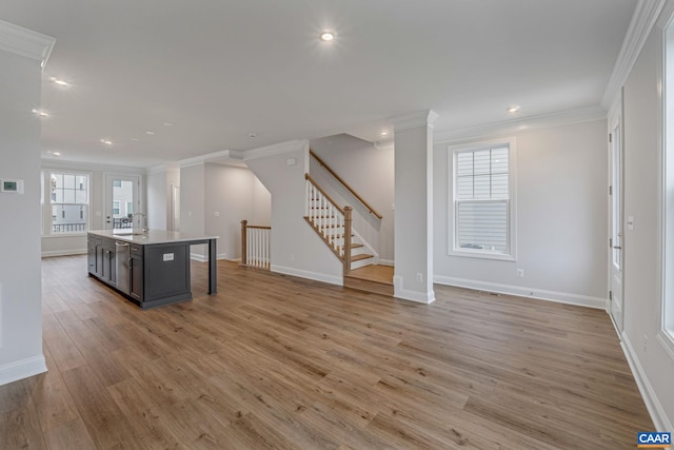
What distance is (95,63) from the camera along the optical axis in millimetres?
2725

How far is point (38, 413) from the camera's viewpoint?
1862 millimetres

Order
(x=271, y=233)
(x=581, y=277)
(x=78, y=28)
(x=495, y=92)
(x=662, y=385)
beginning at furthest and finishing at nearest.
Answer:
(x=271, y=233)
(x=581, y=277)
(x=495, y=92)
(x=78, y=28)
(x=662, y=385)

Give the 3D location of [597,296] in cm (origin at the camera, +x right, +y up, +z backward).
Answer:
(336, -92, -386)

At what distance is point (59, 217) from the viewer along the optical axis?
25.9 feet

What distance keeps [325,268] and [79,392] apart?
12.2ft

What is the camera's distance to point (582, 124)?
390 centimetres

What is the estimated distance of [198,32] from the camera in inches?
87.7

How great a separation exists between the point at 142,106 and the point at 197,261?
4368mm

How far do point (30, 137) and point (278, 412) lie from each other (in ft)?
8.89

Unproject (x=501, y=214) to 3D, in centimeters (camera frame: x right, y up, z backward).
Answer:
(251, 16, -457)

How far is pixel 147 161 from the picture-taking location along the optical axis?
26.5ft

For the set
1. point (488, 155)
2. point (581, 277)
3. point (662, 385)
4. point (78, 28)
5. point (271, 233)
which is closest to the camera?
point (662, 385)

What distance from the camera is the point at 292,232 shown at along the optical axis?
593 cm

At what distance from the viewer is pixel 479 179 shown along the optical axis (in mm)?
4773

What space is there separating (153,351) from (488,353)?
3.00 metres

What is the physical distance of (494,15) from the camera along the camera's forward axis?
2.03 meters

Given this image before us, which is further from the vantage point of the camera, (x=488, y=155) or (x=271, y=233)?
(x=271, y=233)

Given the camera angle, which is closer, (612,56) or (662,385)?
(662,385)

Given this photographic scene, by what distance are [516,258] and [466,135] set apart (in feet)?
6.69

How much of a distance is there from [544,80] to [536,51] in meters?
0.72

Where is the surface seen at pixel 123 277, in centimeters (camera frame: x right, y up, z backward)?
(-305, -75, -429)

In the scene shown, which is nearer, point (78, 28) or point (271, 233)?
point (78, 28)
